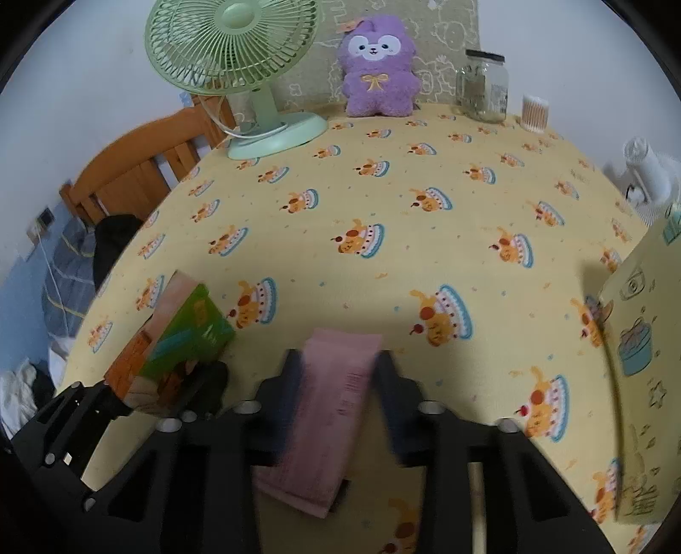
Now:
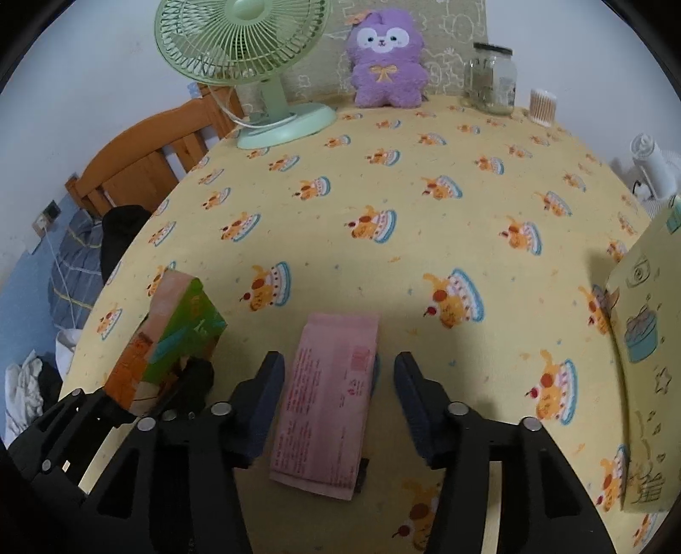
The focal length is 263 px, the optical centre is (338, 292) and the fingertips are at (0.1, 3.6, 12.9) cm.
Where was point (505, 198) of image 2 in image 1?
[496, 209]
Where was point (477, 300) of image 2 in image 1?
[466, 317]
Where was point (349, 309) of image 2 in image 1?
[336, 327]
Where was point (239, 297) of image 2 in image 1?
[226, 314]
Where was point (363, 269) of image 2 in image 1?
[349, 285]
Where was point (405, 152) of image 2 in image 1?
[394, 162]
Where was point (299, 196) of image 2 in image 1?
[287, 209]
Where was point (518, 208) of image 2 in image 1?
[509, 219]
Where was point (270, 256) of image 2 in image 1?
[256, 272]
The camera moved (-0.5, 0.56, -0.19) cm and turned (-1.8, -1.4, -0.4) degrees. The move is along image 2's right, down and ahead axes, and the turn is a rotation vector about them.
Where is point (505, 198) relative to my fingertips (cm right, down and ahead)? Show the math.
Same point in image 1: (496, 209)
Lens distortion: too large to triangulate
Depth ~ 18.6 cm
Right of the camera ~ 14.7 cm
Down from the camera ~ -8.3 cm
From the fingertips = (right, down, depth) - fingertips = (14.7, -8.3, 18.6) - (0.1, 3.6, 12.9) = (14.6, -11.9, 5.7) cm
Would closing now pinch that exact spot? no
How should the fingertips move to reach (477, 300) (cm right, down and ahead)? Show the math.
Same point in image 1: (466, 317)
Lens distortion: too large to triangulate
Depth ~ 13.7 cm
Right of the camera ~ 8.1 cm
Down from the camera ~ 0.5 cm
From the fingertips = (right, down, depth) - fingertips = (8.1, 0.5, 13.7) - (0.1, 3.6, 12.9) = (8.0, -3.1, 0.8) cm
Would closing now pinch that exact spot? no
